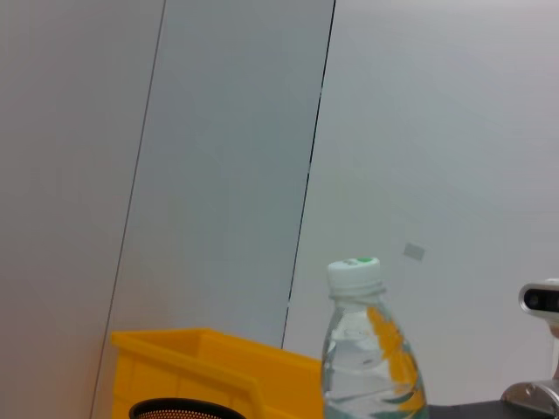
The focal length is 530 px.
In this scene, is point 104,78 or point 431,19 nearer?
point 104,78

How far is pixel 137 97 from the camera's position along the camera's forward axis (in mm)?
564

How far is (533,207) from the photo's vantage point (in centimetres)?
77.1

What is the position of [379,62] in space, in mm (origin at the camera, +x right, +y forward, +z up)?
(178, 897, 251)

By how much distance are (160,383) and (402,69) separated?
2.079 ft

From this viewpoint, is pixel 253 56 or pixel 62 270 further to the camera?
pixel 253 56

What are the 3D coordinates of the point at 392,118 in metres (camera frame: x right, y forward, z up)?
(0.195, 0.876, 0.154)

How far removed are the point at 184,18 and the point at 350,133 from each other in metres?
0.380

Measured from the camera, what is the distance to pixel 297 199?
90.0 centimetres

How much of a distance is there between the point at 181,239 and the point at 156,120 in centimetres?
14.7

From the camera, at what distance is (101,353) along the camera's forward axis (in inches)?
21.98

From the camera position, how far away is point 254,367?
1.934 ft

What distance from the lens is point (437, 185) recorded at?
2.731ft

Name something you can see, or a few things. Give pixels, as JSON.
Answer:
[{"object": "trash can", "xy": [210, 361]}]

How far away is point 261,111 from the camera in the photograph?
30.52 inches

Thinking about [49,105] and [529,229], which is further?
[529,229]

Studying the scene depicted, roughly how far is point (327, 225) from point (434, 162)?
199 mm

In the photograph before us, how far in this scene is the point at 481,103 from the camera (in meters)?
0.819
